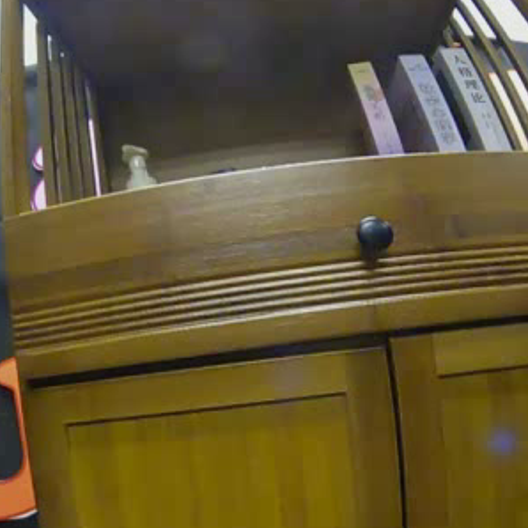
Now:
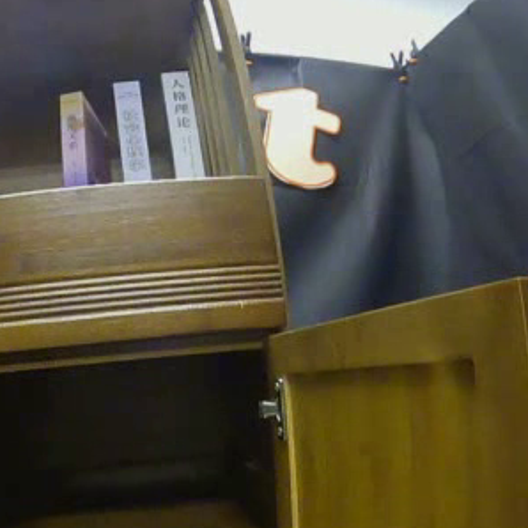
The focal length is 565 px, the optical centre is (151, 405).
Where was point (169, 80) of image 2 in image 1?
[448, 55]
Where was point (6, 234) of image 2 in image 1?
[425, 196]
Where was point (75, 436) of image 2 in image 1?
hidden
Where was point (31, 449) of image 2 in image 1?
hidden
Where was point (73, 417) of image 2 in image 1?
hidden
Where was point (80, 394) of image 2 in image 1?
hidden
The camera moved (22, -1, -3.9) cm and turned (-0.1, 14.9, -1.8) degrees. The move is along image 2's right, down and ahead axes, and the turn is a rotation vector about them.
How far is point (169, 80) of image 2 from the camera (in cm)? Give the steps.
Same point in image 1: (448, 55)
Lens distortion: too large to triangulate
Estimated depth ≈ 62.6 cm
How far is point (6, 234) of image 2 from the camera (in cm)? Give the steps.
Same point in image 1: (425, 196)
Lens distortion: too large to triangulate
Estimated depth ≈ 42.2 cm
